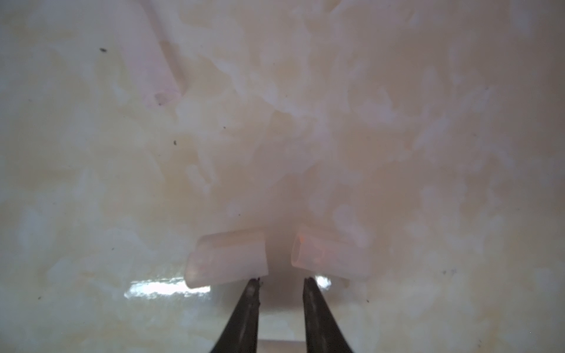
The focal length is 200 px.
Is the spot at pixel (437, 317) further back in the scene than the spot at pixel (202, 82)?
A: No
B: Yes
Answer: B: Yes
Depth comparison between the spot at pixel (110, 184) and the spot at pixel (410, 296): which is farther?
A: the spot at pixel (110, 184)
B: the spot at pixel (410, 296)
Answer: B: the spot at pixel (410, 296)
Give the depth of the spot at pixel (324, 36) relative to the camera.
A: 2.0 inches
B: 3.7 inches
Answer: B: 3.7 inches
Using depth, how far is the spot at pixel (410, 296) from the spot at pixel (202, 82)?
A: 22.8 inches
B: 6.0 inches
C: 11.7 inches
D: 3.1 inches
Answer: B: 6.0 inches
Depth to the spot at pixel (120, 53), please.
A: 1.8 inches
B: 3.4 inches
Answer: B: 3.4 inches
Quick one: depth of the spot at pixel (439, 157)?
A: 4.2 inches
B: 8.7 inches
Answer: A: 4.2 inches
